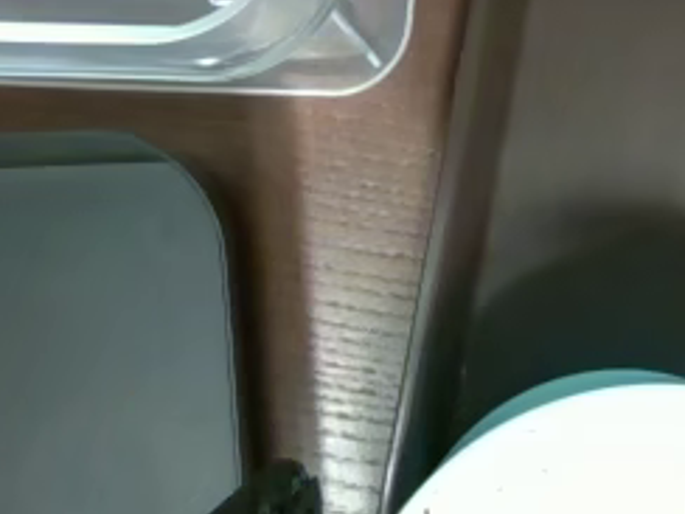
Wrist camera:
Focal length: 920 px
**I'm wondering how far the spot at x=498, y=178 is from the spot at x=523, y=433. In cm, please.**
The distance is about 6.1 cm.

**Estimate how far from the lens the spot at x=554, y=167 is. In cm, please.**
I'd say 21.2 cm.

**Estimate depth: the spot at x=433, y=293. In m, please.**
0.219 m, roughly.

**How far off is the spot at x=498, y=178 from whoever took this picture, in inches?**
8.4 in, roughly.

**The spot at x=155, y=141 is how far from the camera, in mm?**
226 mm, roughly.

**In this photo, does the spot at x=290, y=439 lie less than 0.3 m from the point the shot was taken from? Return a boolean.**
true

